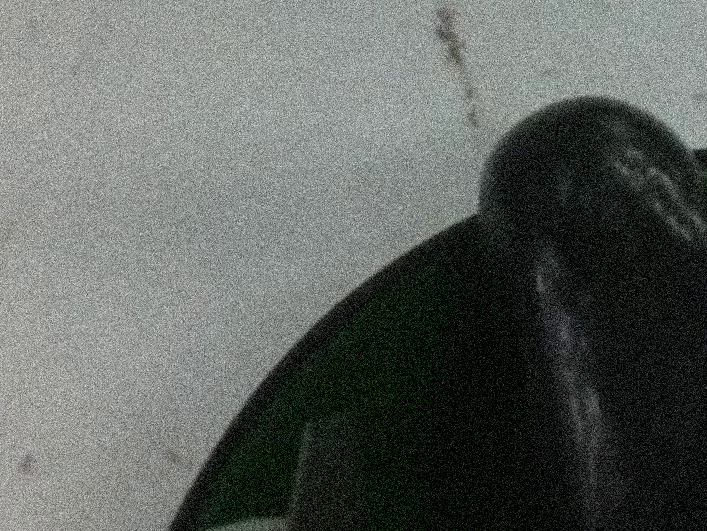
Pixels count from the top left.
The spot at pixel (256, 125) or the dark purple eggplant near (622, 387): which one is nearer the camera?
It looks like the dark purple eggplant near (622, 387) is nearer.
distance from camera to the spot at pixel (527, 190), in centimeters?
Somewhere near 23.3 cm.
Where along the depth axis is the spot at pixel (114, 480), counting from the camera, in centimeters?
I'd say 27.8 cm.
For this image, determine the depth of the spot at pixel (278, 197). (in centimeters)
About 30.7 cm from the camera.
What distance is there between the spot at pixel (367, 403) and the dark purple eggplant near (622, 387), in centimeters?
It comes to 6.1 cm.
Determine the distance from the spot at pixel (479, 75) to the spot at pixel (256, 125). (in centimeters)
The distance is about 5.3 cm.
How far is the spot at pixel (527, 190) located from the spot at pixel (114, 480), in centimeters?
10.5 cm or so.
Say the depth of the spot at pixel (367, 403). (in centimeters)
The depth is 26.1 cm.
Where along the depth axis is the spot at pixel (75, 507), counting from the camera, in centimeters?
27.7 cm, roughly.
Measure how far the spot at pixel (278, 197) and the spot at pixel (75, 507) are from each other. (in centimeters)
approx 7.9 cm
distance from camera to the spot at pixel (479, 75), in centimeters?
Maybe 31.6 cm.
